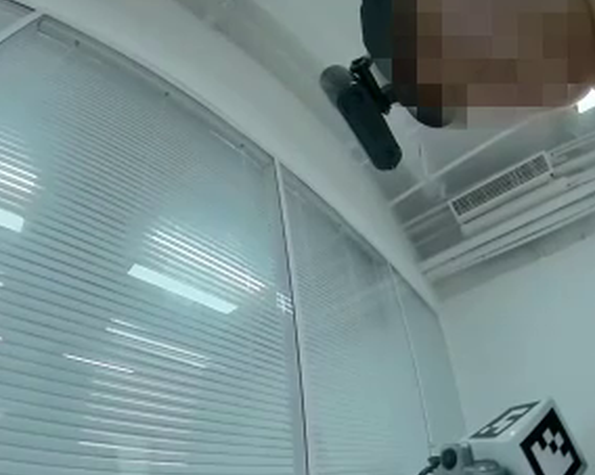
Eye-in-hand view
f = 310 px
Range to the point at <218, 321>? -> 26.8 inches
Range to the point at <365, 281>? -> 58.5 inches
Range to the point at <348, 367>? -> 39.7 inches
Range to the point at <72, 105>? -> 27.0 inches
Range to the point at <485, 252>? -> 92.1 inches
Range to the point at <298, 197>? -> 53.2 inches
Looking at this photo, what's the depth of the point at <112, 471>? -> 13.2 inches
